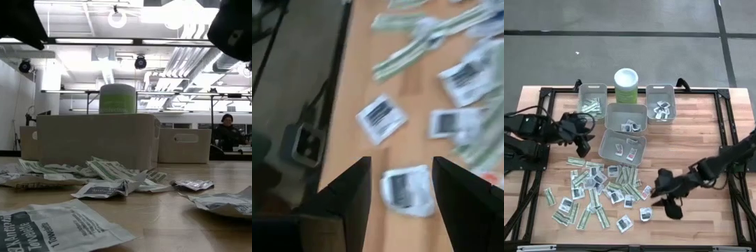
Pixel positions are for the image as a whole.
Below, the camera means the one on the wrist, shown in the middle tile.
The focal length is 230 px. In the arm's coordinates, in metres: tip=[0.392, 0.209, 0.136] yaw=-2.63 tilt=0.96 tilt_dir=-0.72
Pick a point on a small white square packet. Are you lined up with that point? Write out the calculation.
Small white square packet: at (405, 189)
Going straight down, the gripper lands at: (454, 210)
Offset right in the image ≈ -0.048 m
Offset up in the image ≈ 0.023 m
Image right, in the arm's axes = (cos(yaw), sin(yaw)) = (cos(-2.63), sin(-2.63)) = (-0.872, -0.490)
Image up, in the arm's axes = (-sin(yaw), cos(yaw)) = (0.490, -0.872)
Move = offset right * image right + offset up * image up = -0.048 * (-0.872, -0.490) + 0.023 * (0.490, -0.872) = (0.053, 0.003) m
Goal = tip + move = (0.392, 0.209) + (0.053, 0.003) = (0.445, 0.212) m
Distance to move = sqrt(0.053^2 + 0.003^2) = 0.053 m
Lined up (within 0.02 m)? 0.053 >= 0.02, so no
